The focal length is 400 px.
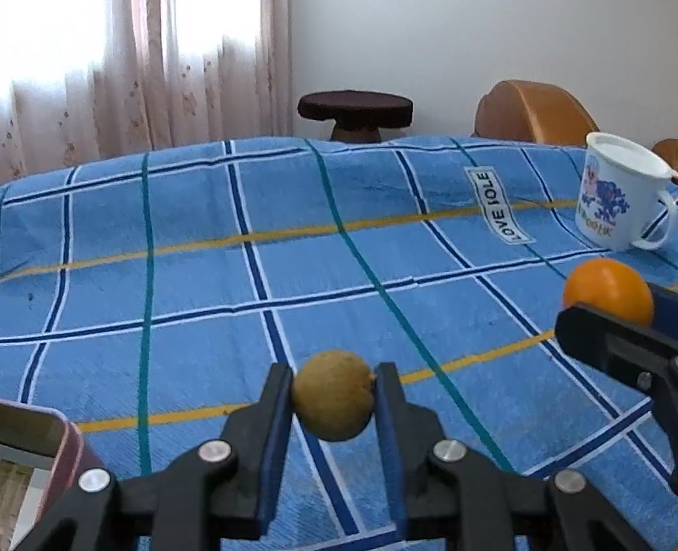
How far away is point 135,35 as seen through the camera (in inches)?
39.65

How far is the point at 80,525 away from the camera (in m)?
0.050

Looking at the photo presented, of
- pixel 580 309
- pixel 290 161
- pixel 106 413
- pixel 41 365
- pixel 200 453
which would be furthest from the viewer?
pixel 290 161

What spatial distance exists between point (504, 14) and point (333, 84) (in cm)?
115.3

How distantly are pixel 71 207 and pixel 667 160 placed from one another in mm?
2766

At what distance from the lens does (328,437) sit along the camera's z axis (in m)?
0.107

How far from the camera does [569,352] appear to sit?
4.48 inches

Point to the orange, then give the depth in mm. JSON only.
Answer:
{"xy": [606, 288], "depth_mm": 112}

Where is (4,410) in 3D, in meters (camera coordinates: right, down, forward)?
(-0.140, 0.057, 0.117)

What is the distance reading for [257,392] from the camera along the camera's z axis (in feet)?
0.633

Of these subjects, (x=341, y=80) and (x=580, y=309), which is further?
(x=341, y=80)

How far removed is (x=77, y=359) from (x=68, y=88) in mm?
1101

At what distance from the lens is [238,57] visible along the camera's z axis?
5.740 feet

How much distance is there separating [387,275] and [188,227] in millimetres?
161

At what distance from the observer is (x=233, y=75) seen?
1.766 meters

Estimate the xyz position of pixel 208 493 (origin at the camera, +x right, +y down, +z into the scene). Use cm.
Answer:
(-2.5, 4.2, 6.7)

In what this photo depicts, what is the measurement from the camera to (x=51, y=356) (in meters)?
0.199

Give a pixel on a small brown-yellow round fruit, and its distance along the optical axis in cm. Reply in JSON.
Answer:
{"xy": [333, 395], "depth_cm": 10.4}

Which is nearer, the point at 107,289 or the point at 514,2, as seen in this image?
the point at 107,289
